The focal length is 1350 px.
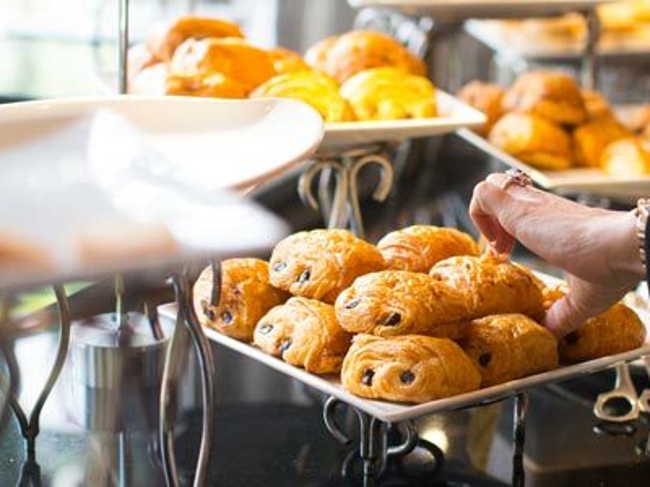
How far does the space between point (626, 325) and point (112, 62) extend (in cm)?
154

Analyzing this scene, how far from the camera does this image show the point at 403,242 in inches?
51.7

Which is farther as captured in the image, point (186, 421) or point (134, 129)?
point (186, 421)

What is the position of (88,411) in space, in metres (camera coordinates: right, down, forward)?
(-0.21, 0.15, 1.22)

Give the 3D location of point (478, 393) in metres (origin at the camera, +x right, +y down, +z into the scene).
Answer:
(0.12, 0.12, 1.07)

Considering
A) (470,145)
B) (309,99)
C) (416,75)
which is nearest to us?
(309,99)

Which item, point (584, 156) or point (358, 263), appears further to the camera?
point (584, 156)

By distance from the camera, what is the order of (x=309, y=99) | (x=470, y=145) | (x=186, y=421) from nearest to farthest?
1. (x=186, y=421)
2. (x=309, y=99)
3. (x=470, y=145)

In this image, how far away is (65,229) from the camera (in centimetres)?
63

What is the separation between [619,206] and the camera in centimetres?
231

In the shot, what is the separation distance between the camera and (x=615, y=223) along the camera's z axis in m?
1.01

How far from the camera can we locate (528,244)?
1.05 m

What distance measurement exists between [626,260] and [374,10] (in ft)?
4.97

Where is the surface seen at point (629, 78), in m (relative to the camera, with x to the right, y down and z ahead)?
(0.74, -0.40, 3.26)

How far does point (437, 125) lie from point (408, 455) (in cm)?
50

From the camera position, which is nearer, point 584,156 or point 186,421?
point 186,421

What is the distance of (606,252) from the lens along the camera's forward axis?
1.01 m

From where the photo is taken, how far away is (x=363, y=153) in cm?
162

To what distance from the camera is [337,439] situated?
1.27 metres

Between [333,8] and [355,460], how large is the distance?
245 centimetres

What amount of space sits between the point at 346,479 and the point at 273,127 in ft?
1.26

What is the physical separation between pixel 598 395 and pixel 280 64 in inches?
23.7

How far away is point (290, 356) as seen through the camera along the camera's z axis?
3.71 feet
